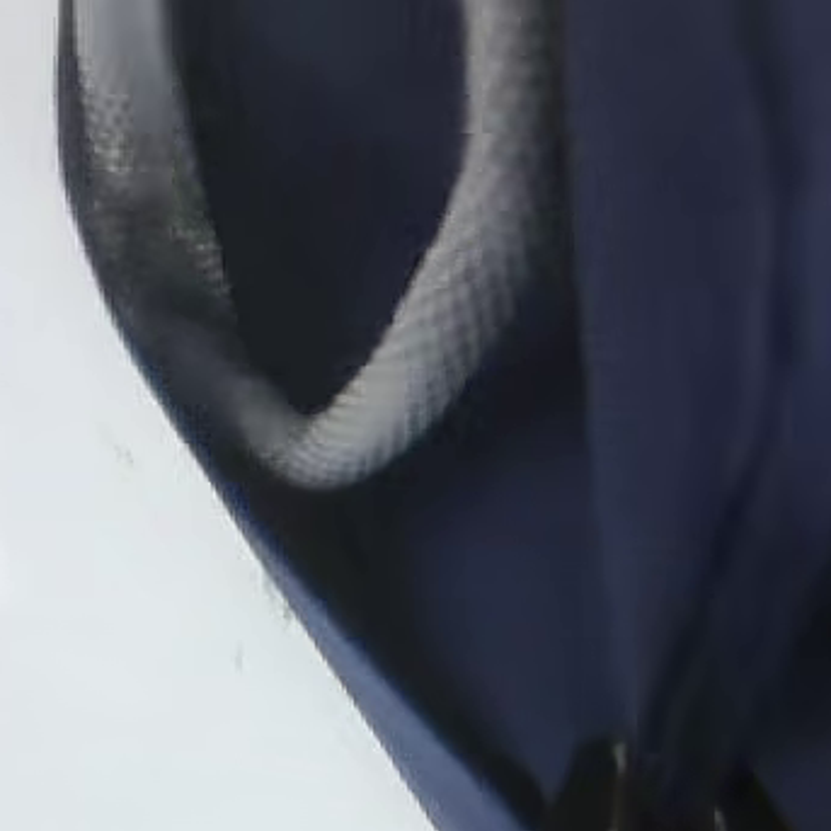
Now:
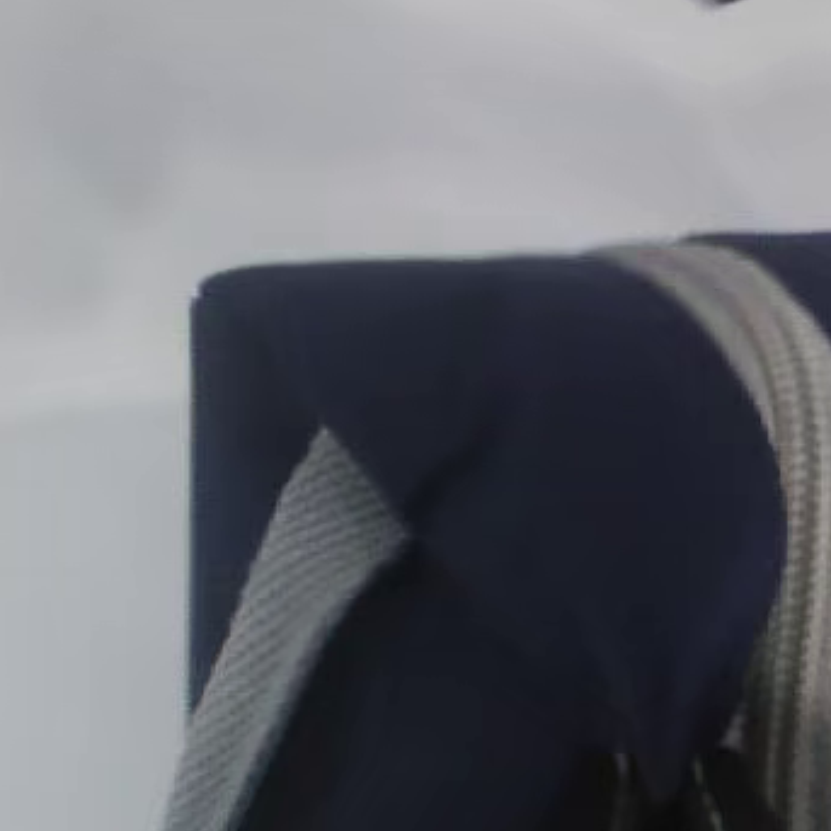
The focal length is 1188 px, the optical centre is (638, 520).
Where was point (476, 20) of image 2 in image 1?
out of view
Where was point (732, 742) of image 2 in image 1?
moved
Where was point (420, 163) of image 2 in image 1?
out of view
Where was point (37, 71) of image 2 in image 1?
out of view
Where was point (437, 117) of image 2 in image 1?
out of view
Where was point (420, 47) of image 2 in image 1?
out of view
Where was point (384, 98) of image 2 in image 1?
out of view
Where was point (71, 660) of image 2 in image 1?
out of view
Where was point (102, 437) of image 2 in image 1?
out of view
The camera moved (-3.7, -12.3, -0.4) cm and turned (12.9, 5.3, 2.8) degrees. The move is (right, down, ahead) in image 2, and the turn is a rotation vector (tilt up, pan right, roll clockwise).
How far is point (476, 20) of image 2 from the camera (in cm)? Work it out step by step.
Match in image 1: out of view, so can't triangulate
Depth by eye ≈ 43.9 cm
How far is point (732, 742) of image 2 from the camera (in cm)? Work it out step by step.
Match in image 1: it moved, so can't triangulate
Depth by eye ≈ 12.2 cm
